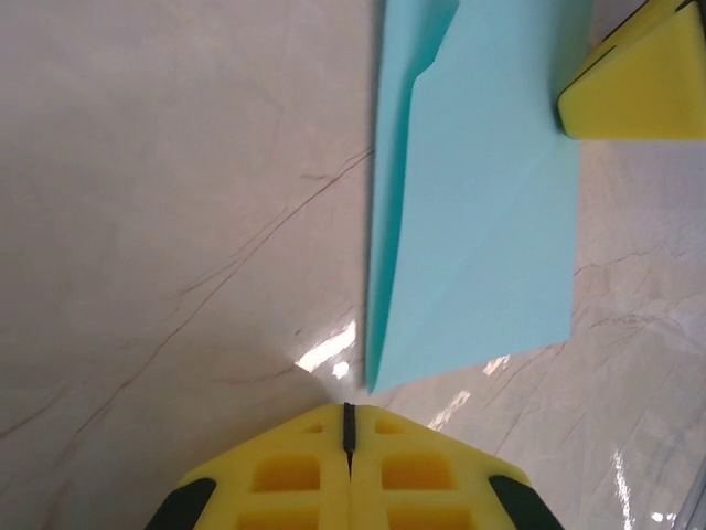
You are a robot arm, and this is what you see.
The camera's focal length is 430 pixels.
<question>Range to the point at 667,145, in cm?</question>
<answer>20.1 cm</answer>
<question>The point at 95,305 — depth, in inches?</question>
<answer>2.6 in</answer>
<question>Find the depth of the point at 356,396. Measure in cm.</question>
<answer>9.8 cm</answer>
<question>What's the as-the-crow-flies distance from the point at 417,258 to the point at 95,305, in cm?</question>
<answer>7.0 cm</answer>
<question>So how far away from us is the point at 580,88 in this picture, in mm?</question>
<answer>128 mm</answer>
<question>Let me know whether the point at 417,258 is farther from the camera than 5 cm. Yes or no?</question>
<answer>Yes</answer>
